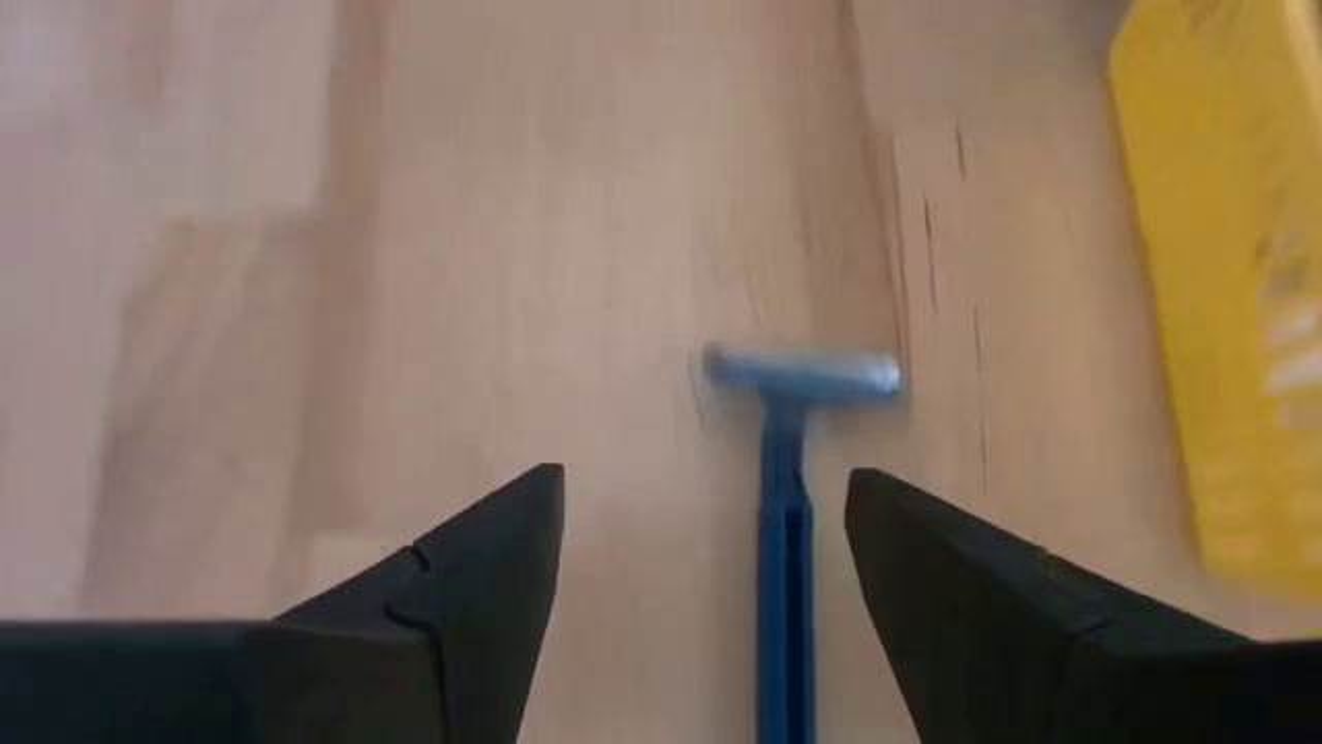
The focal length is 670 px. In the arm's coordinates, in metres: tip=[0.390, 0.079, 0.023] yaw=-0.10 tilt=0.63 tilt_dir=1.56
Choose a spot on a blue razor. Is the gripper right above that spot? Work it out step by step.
Blue razor: pixel (785, 466)
Going straight down, the gripper lands at: (716, 506)
Error right in the image ≈ 0.015 m
Error up in the image ≈ 0.008 m
Image right, in the arm's axes = (cos(yaw), sin(yaw)) = (cos(-0.10), sin(-0.10)) = (0.995, -0.100)
Image up, in the arm's axes = (-sin(yaw), cos(yaw)) = (0.100, 0.995)
Move = error right × image right + error up × image up = 0.015 × (0.995, -0.100) + 0.008 × (0.100, 0.995) = (0.016, 0.006) m
New position = tip + move = (0.390, 0.079) + (0.016, 0.006) = (0.406, 0.085) m
Distance to move = √(0.016² + 0.006²) = 0.017 m
Lined up (within 0.02 m)? 0.017 < 0.02, so yes
